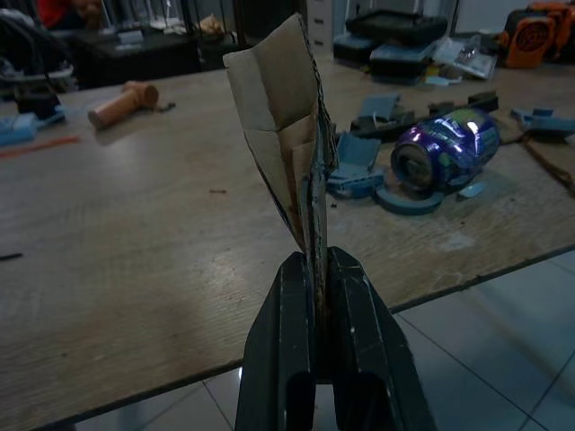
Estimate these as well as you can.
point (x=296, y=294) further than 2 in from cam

yep

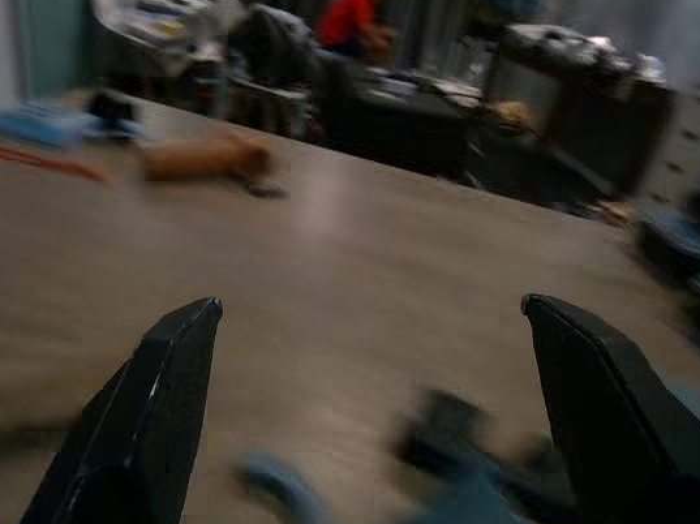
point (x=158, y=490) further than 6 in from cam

nope

